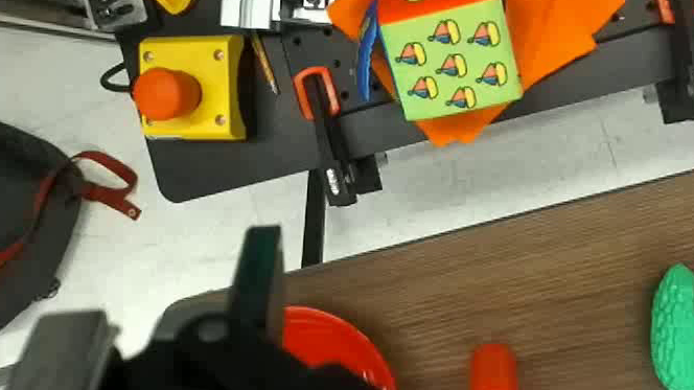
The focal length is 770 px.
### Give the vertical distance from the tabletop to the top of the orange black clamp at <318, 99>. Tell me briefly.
Its top is 4.0 centimeters up.

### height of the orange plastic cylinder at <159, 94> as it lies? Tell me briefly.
It stands 10.0 centimeters high.

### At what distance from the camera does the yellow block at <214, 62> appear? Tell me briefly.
Maybe 57.8 centimeters.

